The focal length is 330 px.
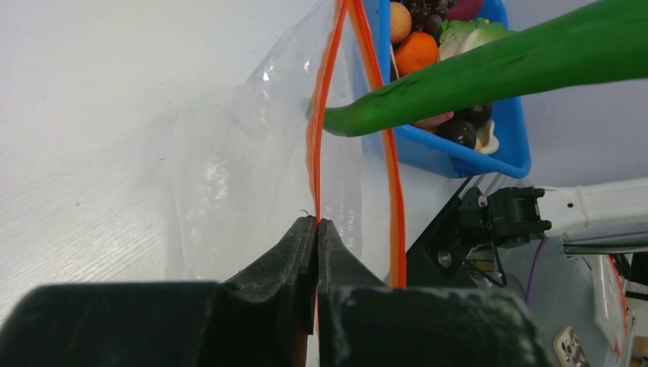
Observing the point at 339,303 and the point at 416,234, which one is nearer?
the point at 339,303

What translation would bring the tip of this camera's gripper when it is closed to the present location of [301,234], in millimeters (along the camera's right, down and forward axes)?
(-5, 0, -30)

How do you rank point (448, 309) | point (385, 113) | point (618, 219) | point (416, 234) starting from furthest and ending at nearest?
point (416, 234) → point (618, 219) → point (385, 113) → point (448, 309)

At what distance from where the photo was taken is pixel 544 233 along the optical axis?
18.04 inches

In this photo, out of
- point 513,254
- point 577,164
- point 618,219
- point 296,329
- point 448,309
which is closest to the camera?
point 448,309

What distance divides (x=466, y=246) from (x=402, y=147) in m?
0.230

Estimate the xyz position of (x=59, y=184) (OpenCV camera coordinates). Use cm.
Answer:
(-26.5, -0.3, 32.2)

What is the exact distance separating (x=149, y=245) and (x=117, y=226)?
0.036 meters

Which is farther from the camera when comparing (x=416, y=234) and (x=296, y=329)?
(x=416, y=234)

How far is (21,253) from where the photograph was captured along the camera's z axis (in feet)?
0.969

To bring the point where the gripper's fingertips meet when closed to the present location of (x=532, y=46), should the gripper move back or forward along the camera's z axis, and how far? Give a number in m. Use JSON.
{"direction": "back", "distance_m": 0.058}

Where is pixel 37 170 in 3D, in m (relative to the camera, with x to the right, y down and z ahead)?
(-0.281, -0.017, 0.317)

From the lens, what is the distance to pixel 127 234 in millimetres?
341

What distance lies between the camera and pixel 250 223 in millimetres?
406

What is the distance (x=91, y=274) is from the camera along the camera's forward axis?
12.48 inches

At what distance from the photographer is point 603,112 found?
63.9 cm

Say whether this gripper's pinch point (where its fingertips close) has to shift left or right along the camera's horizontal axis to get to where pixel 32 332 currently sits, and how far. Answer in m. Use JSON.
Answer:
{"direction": "left", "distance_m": 0.023}

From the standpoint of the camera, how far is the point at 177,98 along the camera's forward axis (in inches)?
15.92

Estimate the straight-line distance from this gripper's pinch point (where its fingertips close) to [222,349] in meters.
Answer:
0.112

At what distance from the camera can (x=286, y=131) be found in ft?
1.501

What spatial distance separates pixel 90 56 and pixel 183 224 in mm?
216

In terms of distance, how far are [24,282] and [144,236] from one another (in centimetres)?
10.0

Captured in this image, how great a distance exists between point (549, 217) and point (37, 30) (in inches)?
25.78

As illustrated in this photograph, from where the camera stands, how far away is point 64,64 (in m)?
0.352

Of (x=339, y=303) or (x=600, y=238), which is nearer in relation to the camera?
(x=339, y=303)

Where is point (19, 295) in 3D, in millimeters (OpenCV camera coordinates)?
(-271, 95, 288)

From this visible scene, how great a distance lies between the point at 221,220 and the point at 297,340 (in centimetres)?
33.0
